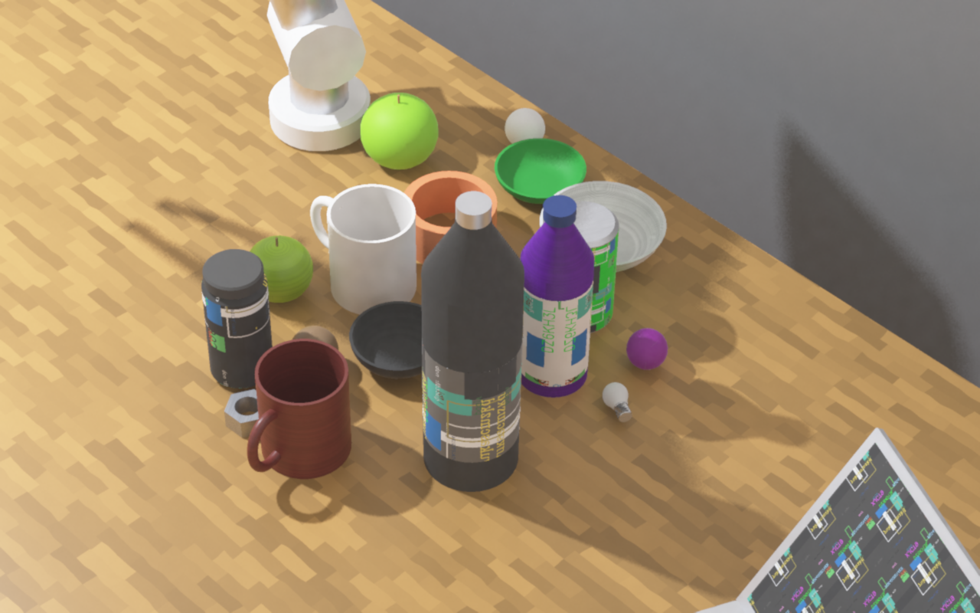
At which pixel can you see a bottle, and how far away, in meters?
[472, 352], 1.869 meters

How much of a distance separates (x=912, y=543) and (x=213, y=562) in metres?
0.610

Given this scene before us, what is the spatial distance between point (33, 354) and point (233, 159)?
1.106 ft

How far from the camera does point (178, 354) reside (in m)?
2.116

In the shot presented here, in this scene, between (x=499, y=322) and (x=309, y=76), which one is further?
(x=309, y=76)

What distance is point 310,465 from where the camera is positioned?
1.991 metres

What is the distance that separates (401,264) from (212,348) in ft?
0.672

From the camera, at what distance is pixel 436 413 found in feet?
6.365

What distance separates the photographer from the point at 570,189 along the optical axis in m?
2.245

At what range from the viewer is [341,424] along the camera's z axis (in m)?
1.979

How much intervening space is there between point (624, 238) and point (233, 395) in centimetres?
44.8

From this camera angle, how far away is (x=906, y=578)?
1746 millimetres

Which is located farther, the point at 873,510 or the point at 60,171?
the point at 60,171

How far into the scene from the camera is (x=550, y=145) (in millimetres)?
2317

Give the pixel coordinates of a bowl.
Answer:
(538, 168)

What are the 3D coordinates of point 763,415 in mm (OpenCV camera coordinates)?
(258, 103, 2068)

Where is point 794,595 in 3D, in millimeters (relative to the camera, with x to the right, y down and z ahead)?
(256, 243, 1841)

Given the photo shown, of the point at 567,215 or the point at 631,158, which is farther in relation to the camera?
the point at 631,158

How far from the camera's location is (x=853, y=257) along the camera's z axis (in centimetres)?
246.3
